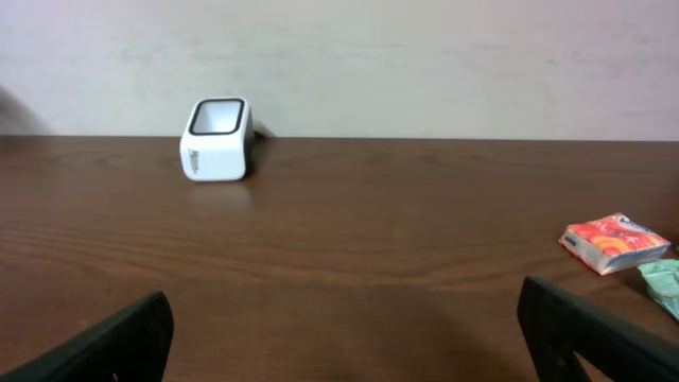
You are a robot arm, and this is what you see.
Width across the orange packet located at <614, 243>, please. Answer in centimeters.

I'd say 8 cm.

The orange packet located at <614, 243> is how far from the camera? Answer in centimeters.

32 cm.

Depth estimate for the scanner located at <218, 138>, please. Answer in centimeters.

46 cm from the camera.

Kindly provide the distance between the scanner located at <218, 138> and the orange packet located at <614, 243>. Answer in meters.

That's roughly 0.46 m.

